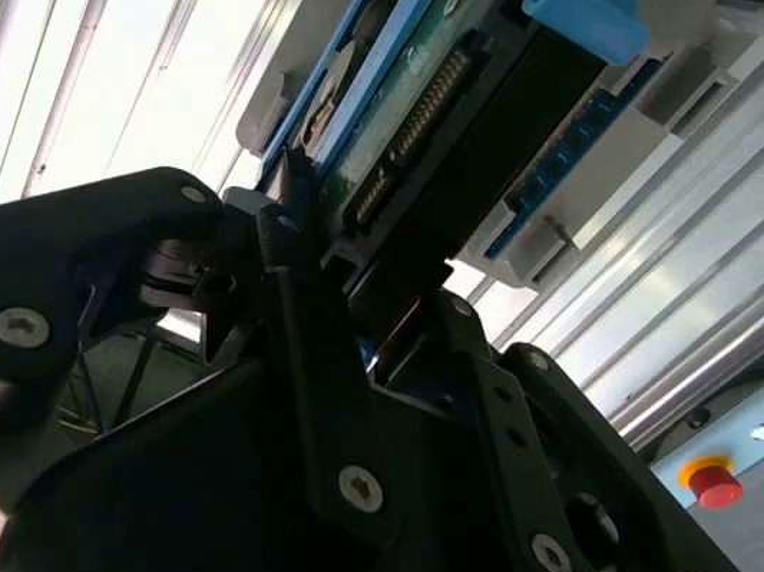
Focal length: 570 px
Is the breadth of the red button at (713, 485) smaller than 1 cm? Format: JSON

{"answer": false}

